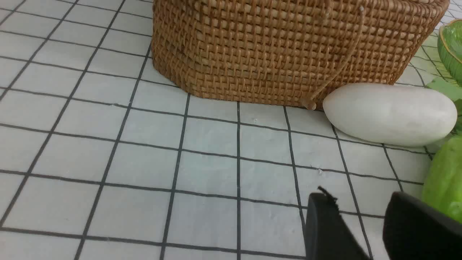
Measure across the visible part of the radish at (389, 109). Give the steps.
Physical span ~ 5.6 cm
Edges: (385, 143), (393, 85)
Span in the image = sqrt((393 - 385)**2 + (143 - 85)**2) = 59 px
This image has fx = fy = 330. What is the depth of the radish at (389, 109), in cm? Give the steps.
Distance = focal length * physical span / span in the image = 330 * 5.6 / 59 = 31.3 cm
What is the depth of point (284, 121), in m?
0.319
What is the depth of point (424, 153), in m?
0.330
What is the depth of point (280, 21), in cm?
26.8
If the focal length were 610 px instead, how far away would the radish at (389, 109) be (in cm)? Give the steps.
Distance = focal length * physical span / span in the image = 610 * 5.6 / 59 = 57.9 cm
